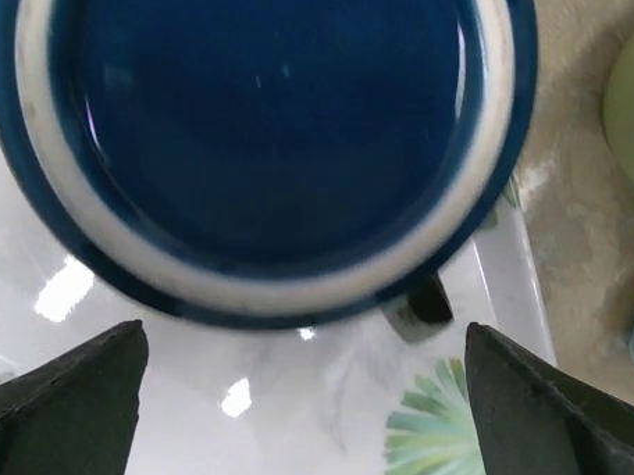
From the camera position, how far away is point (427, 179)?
3.55 inches

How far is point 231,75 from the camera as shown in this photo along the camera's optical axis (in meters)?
0.09

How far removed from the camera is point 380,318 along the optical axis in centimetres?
19.2

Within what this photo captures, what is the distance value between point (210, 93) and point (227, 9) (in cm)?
1.2

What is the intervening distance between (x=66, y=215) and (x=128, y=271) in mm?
12

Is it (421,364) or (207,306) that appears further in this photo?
(421,364)

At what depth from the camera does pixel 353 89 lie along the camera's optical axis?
0.09m

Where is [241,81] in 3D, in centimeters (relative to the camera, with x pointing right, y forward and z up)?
(-1.1, 8.6, 2.2)

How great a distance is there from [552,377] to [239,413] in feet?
0.40

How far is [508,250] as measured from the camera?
0.18m

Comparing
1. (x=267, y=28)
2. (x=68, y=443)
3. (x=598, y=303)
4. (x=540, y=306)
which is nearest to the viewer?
(x=267, y=28)

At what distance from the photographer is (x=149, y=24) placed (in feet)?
0.27

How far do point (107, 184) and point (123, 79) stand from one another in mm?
15

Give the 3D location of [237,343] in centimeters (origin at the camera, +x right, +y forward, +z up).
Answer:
(-2.5, 19.0, -3.4)

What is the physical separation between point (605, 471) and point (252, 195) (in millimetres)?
60

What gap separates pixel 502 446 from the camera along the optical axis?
115mm

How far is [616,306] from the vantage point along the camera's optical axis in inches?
8.01

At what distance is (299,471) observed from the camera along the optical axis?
208 mm

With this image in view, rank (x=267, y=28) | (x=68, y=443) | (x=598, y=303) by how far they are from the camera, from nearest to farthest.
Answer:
(x=267, y=28), (x=68, y=443), (x=598, y=303)

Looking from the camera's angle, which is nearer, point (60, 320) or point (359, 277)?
point (359, 277)

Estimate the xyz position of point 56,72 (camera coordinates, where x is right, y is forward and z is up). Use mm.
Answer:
(-35, 81, 22)

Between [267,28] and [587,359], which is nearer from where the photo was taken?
[267,28]
